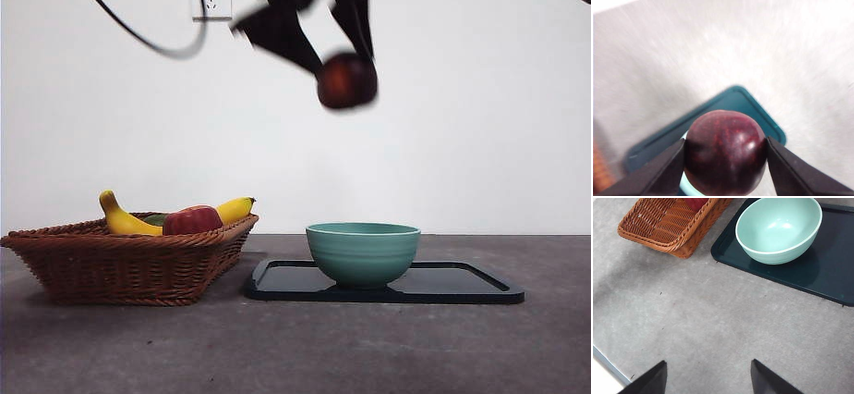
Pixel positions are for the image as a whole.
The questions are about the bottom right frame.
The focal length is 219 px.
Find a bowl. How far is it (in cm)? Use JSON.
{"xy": [779, 229], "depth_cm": 37.1}
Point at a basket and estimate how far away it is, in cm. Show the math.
Pixel: (670, 222)
Endpoints: (617, 228), (709, 228)
Span in pixels = 709 - 617 = 92 px
Real span ≈ 19.3 cm
Depth = focal length × real span / span in pixels = 219 × 19.3 / 92 = 45.9 cm
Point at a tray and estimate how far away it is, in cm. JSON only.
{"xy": [826, 271], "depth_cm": 31.7}
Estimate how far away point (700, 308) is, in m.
0.37
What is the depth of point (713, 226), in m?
0.45
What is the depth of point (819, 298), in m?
0.31
